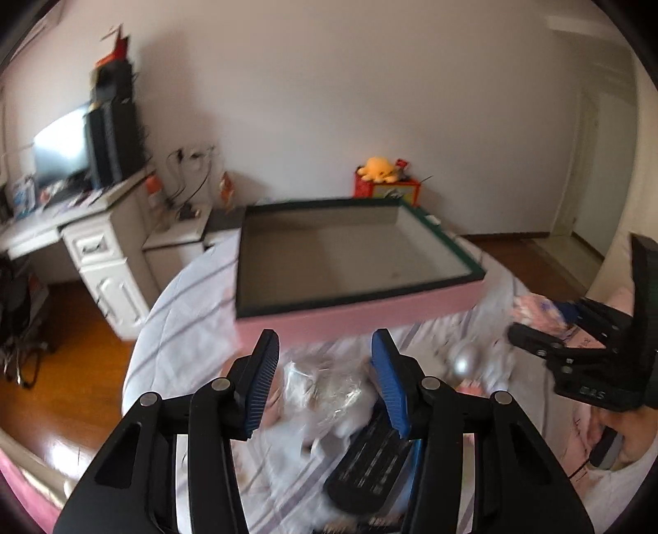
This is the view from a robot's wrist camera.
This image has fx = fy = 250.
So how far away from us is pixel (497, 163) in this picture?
From the viewpoint of this photo, pixel (497, 163) is 59.5 inches away.
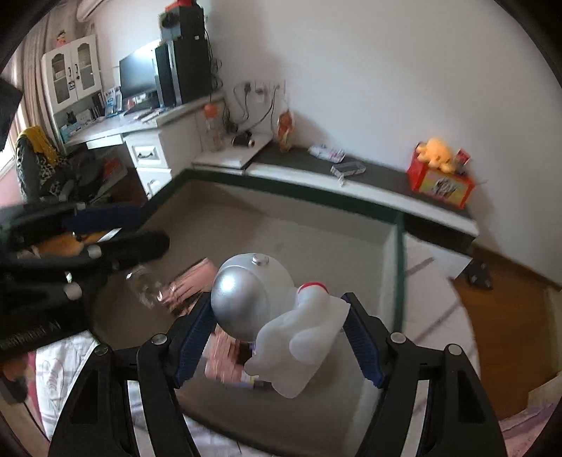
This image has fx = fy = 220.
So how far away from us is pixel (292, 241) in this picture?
From the viewpoint of this photo, pixel (292, 241) is 9.6 inches away.
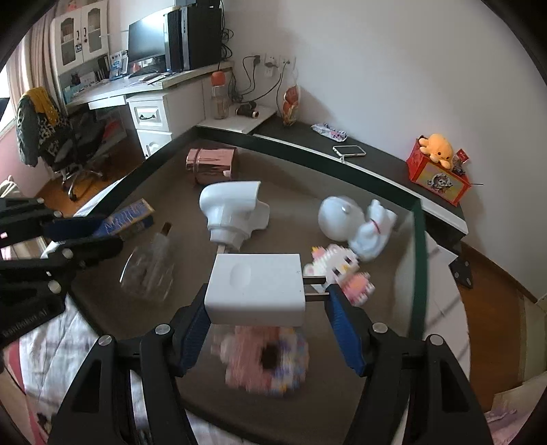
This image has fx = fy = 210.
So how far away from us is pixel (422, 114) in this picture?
From the viewpoint of this photo, pixel (422, 114) is 28.2 inches away.
